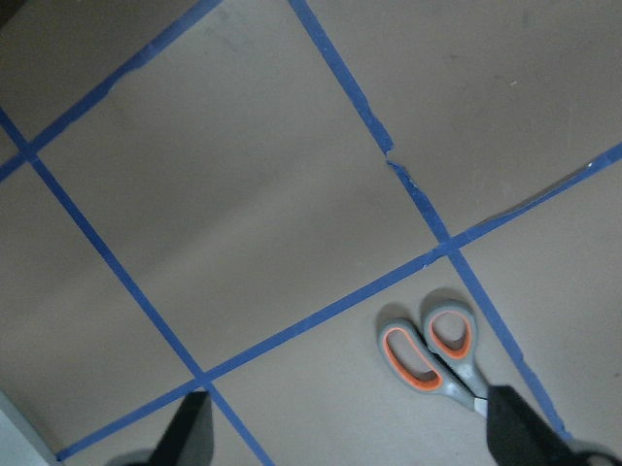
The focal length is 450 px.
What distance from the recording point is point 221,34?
1.034ft

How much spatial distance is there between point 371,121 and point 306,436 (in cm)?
27.7

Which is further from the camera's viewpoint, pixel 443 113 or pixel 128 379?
pixel 128 379

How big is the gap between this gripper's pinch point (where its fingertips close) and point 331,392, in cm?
23.8

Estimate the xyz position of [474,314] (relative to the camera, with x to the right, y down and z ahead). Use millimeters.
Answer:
(126, 61, 348)

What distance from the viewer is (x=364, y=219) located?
1.111 feet

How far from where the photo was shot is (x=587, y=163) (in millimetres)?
306

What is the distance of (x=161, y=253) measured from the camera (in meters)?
0.370

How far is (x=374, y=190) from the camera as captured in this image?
33.1cm

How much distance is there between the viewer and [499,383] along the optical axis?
1.187 ft

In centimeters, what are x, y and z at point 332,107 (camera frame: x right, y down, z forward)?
(1.5, -9.0, 31.9)

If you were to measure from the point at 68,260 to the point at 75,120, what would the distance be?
119 millimetres

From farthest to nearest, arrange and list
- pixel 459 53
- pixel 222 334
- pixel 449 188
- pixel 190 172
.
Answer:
pixel 222 334, pixel 190 172, pixel 449 188, pixel 459 53

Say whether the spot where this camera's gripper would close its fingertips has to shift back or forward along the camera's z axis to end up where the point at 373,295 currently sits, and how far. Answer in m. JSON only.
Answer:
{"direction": "forward", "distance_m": 0.195}

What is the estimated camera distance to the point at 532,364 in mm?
353

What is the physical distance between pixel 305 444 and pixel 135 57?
34.9 cm

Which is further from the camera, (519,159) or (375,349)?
(375,349)

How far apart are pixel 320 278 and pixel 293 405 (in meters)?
0.123

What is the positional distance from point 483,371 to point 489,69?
9.00 inches

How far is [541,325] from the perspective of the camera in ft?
1.125

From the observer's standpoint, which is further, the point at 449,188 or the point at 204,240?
the point at 204,240

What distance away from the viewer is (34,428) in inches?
17.41

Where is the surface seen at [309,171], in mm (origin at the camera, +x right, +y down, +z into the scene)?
(-2, -47, 334)

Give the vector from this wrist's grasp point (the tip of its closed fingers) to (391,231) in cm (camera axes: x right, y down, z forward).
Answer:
(4.7, -6.0, 17.8)

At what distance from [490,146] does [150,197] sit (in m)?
0.257

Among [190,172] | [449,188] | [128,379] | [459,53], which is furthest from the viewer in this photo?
[128,379]

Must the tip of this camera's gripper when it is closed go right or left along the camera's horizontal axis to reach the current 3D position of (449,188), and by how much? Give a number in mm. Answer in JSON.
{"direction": "right", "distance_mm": 86}
